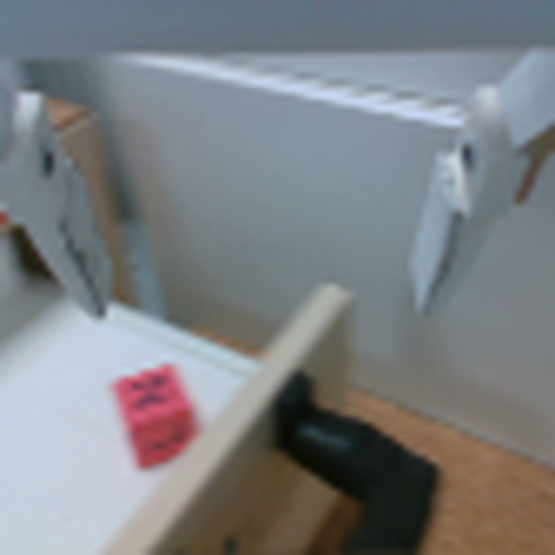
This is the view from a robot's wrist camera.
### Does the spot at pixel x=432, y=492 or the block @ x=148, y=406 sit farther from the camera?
Probably the block @ x=148, y=406.

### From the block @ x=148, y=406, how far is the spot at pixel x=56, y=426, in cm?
Somewhere around 6.8 cm.

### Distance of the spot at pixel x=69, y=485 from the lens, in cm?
Around 34.9 cm.

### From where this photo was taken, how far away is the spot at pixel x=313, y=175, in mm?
The depth is 414 mm.

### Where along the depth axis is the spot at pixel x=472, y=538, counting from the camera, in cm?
The depth is 40.0 cm.

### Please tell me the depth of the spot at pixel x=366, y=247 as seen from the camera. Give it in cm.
The spot at pixel x=366, y=247 sits about 42.2 cm away.

